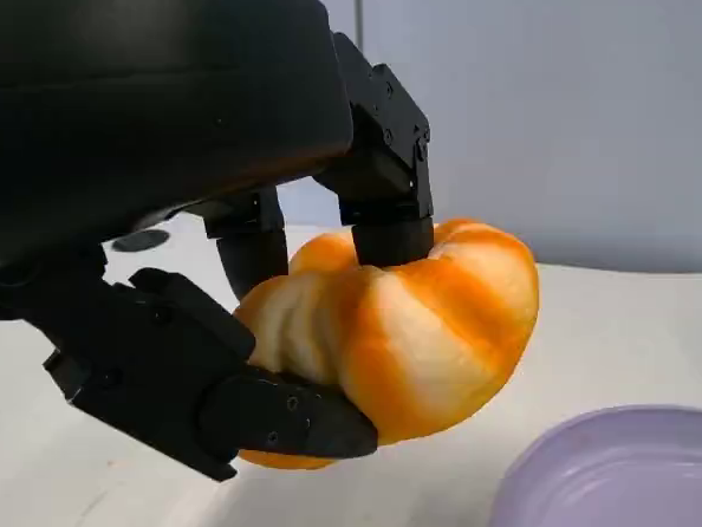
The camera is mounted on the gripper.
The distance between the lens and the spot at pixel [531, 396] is 11 inches.
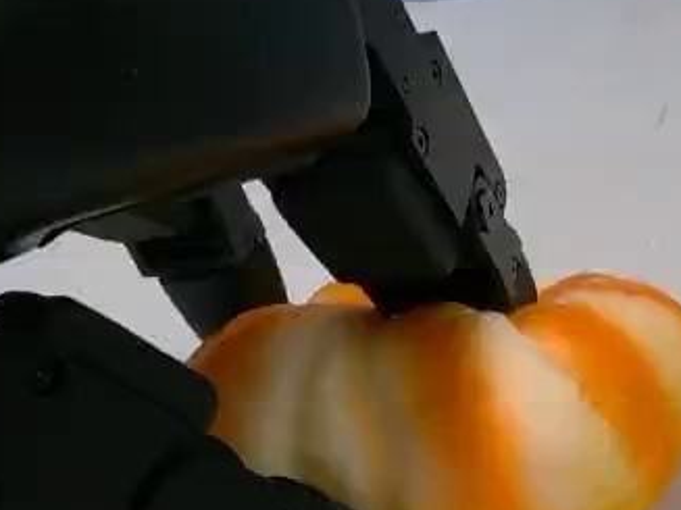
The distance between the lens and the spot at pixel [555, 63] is 16 inches.
